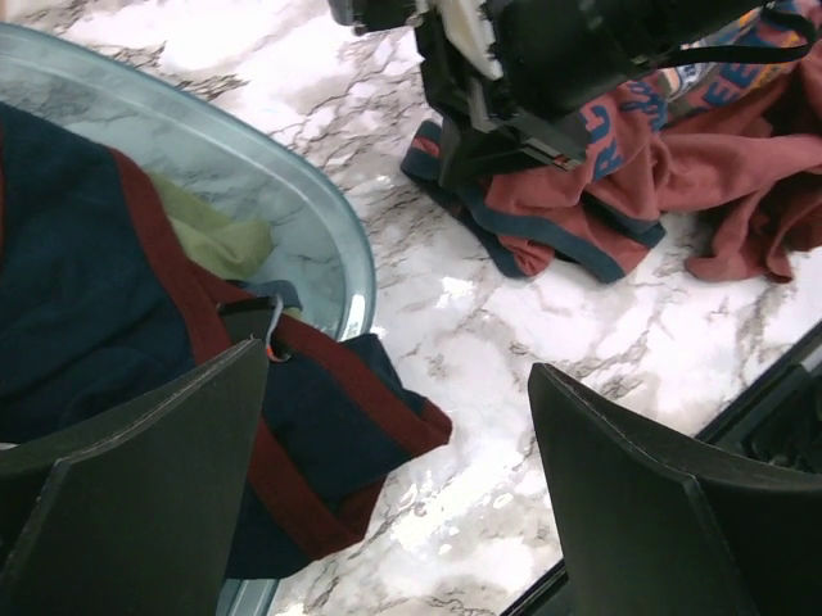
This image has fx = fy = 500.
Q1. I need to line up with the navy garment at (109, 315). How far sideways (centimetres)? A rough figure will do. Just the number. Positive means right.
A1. -13

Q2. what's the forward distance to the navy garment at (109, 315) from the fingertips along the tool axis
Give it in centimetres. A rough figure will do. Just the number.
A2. 6

